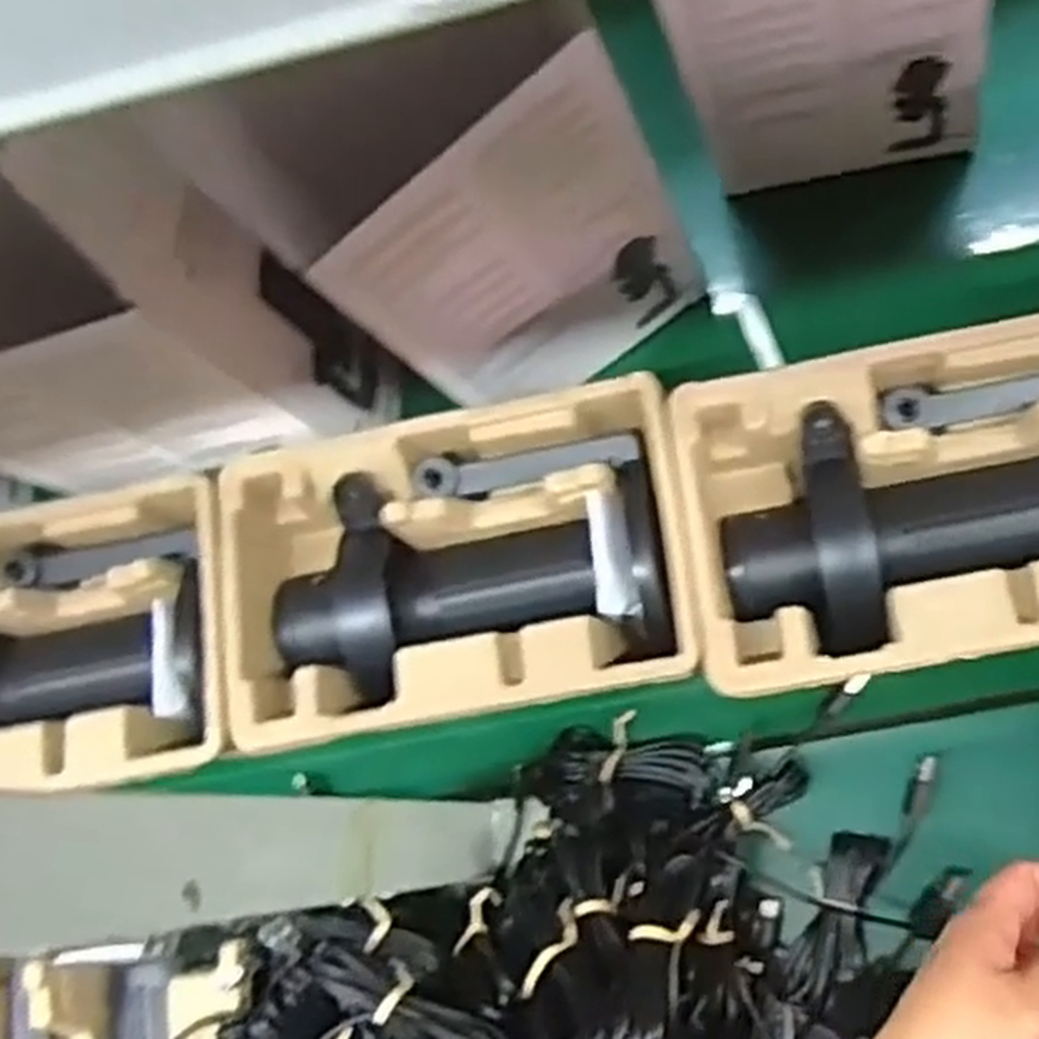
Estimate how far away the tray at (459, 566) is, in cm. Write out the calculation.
Opposite edges: (221, 609), (679, 525)
Actual size ≈ 22.7 cm
Size in pixels = √((679 - 221)² + (609 - 525)²) = 466 px
Focal length ≈ 1130 px
Depth = focal length × actual size / size in pixels = 1130 × 22.7 / 466 = 55.0 cm
